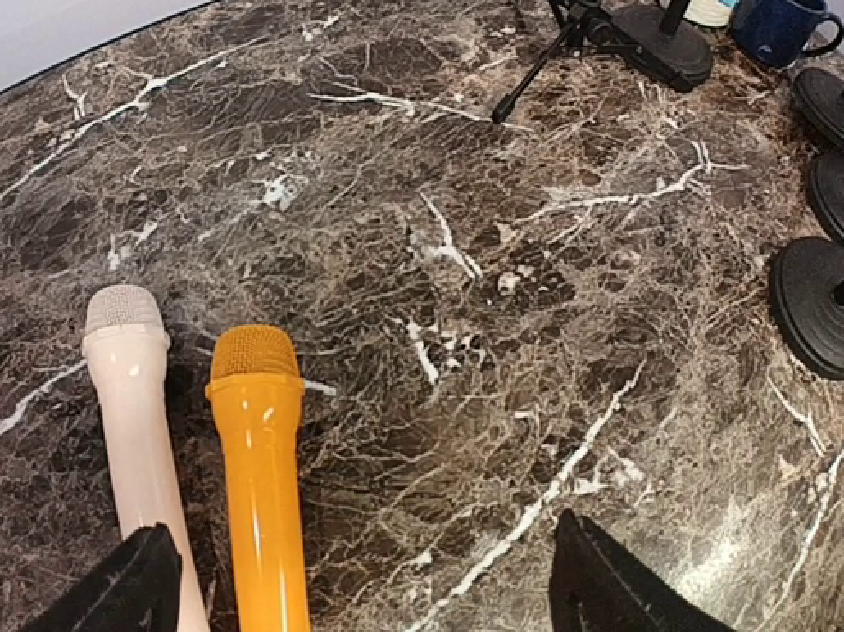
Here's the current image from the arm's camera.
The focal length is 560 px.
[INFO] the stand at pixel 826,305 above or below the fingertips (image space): Above.
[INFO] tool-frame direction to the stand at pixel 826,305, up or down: Down.
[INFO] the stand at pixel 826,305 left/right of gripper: Right.
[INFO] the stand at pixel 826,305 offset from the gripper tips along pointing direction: 19.7 centimetres.
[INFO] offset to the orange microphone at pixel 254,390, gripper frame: 4.9 centimetres left, 7.2 centimetres down and 14.4 centimetres forward.
